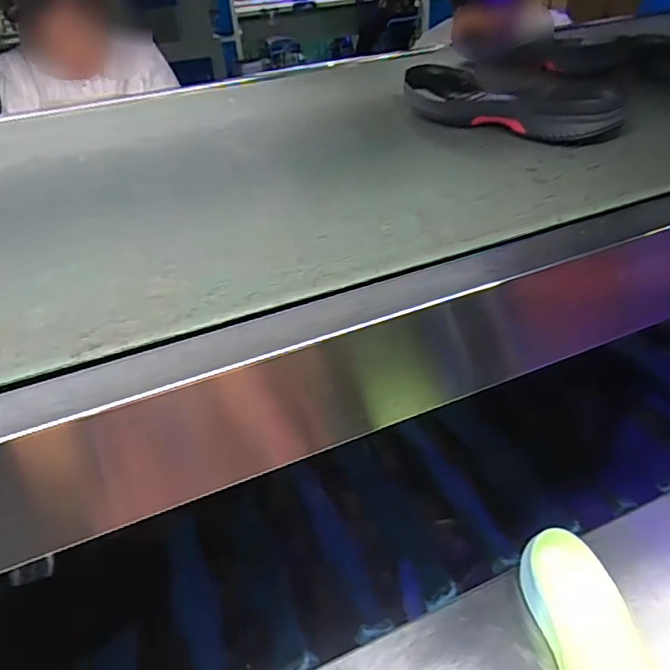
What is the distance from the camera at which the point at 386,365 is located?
2.762 ft

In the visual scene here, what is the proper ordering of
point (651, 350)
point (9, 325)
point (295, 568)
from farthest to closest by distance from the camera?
point (651, 350) → point (295, 568) → point (9, 325)

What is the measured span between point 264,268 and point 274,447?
17.16 inches

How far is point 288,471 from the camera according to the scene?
33.16 inches

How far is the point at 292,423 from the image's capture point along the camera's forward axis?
0.828 m

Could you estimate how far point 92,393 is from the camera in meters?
0.314

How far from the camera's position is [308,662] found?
2.086 feet

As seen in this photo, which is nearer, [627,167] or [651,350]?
[627,167]

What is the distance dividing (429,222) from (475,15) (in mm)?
1349

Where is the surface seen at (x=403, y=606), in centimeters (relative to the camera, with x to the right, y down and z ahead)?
(9.1, 36.3, 75.6)

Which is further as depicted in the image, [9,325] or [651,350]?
[651,350]

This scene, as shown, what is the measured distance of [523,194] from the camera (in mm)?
520

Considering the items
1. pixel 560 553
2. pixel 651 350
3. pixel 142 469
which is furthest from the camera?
pixel 651 350

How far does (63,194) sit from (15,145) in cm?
22.5

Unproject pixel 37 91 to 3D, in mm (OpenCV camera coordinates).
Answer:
(-733, -599, 1391)

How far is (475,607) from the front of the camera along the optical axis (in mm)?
617

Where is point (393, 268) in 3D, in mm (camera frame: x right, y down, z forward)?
(43, -49, 414)

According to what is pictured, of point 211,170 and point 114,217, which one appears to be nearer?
point 114,217

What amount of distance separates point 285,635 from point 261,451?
0.236 meters

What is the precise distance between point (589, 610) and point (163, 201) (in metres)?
0.598

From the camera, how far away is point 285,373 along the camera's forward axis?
32.13 inches

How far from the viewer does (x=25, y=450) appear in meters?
0.663

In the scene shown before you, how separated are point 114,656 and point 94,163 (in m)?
0.584
